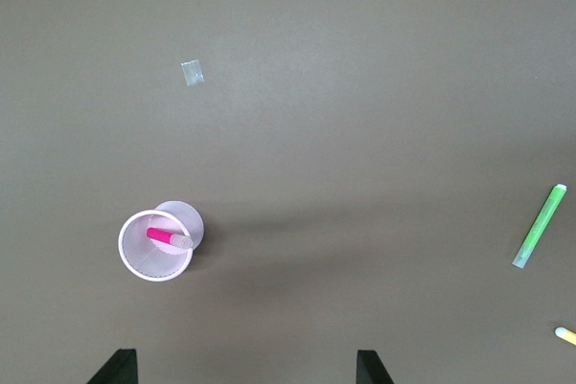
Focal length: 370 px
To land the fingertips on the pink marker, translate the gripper 104 mm to the left, 9 mm up and 282 mm forward.
